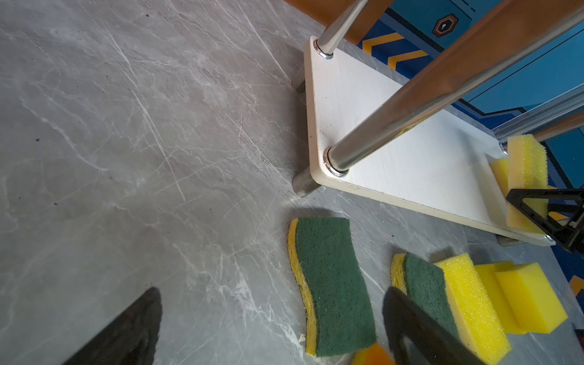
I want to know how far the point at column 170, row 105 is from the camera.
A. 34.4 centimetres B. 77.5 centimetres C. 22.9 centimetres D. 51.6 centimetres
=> C
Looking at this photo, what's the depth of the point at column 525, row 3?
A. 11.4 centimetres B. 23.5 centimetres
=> A
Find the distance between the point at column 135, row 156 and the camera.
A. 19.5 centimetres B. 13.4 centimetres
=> A
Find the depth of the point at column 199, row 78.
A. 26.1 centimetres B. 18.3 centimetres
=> A
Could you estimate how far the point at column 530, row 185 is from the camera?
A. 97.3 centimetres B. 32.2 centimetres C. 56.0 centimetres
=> B
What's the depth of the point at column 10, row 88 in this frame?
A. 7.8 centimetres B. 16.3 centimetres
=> B
